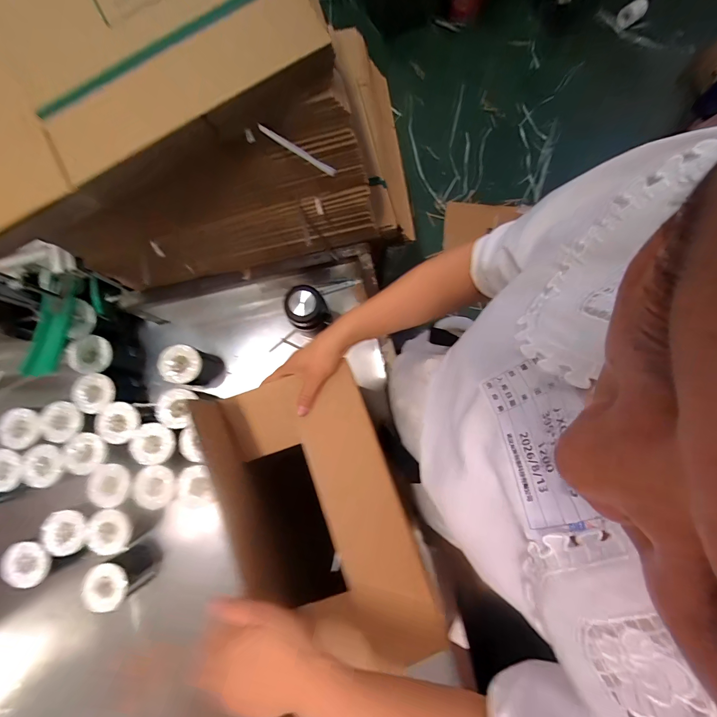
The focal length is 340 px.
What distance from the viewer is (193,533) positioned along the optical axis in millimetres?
902

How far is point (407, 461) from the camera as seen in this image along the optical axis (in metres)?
0.561

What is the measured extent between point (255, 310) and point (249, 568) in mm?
692

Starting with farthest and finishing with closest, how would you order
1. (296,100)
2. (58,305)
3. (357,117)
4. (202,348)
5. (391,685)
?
(202,348) > (357,117) > (58,305) > (296,100) > (391,685)

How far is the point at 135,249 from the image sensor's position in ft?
2.229

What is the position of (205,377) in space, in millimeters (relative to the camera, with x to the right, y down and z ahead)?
(-396, 47, 886)

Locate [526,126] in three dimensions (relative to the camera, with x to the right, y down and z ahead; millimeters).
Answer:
(1019, -1417, 2066)

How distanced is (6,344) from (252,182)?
0.769 meters

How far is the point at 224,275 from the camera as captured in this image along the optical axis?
2.581 feet

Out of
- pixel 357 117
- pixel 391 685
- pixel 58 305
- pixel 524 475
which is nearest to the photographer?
pixel 524 475

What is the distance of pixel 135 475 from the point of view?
0.775 meters

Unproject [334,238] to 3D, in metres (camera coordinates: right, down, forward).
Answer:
(-0.053, -0.270, 0.760)

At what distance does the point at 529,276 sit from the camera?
31.9cm

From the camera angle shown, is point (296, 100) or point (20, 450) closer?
point (296, 100)

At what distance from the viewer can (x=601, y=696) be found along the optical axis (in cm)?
18.9

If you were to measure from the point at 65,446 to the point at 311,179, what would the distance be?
78.6cm

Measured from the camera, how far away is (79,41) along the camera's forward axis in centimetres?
45.5

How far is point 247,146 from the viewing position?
52.0 cm

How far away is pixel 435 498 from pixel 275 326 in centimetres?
80.6

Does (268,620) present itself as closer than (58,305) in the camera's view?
Yes

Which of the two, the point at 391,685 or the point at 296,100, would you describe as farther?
the point at 296,100

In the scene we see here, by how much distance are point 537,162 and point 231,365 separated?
226.1cm

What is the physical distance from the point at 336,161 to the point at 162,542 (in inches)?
39.12
